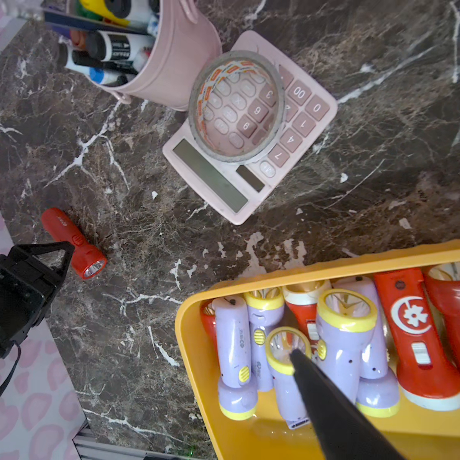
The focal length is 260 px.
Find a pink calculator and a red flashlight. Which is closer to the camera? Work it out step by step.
Pink calculator: at (241, 179), depth ≈ 28.4 cm
Red flashlight: at (87, 259), depth ≈ 37.2 cm
Depths: 28.4 < 37.2
Closer: pink calculator
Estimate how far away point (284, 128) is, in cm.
25.9
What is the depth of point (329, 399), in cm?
7.2
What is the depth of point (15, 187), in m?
0.437
